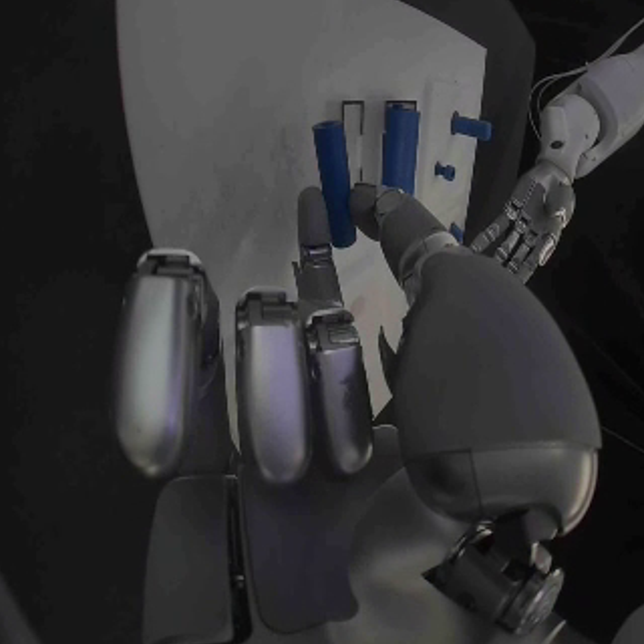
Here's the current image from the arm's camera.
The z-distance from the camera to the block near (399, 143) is 170 mm.
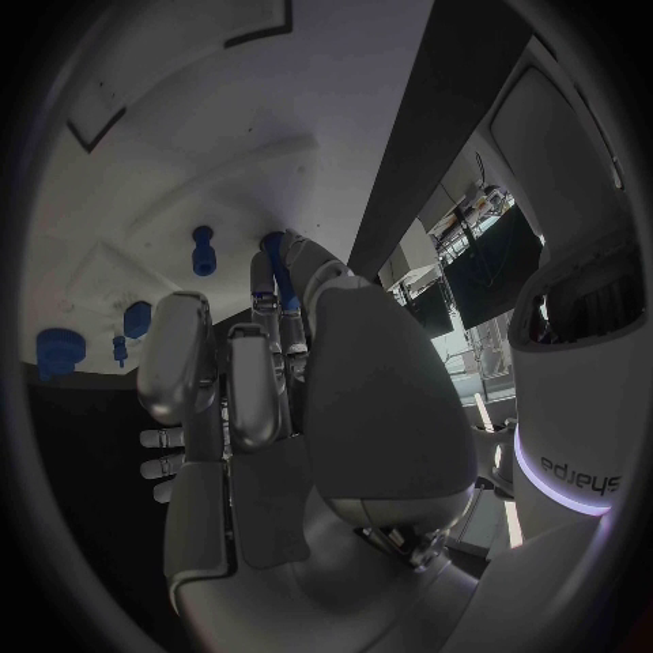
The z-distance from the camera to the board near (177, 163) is 54 mm.
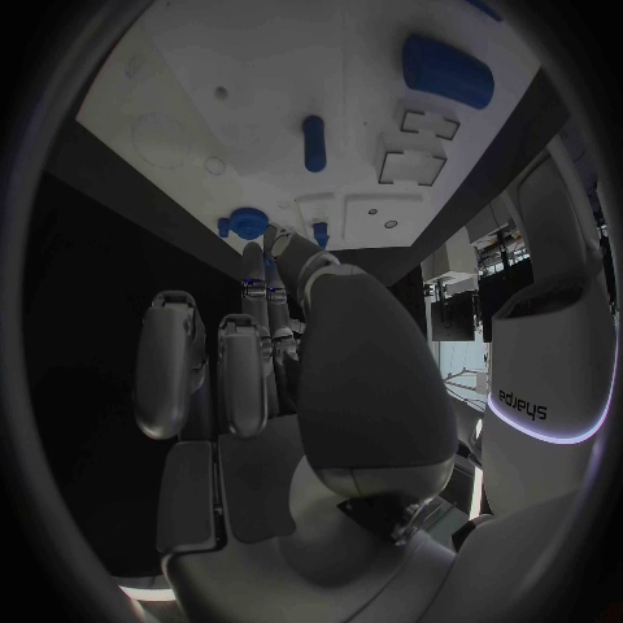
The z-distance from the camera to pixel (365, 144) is 138 mm.
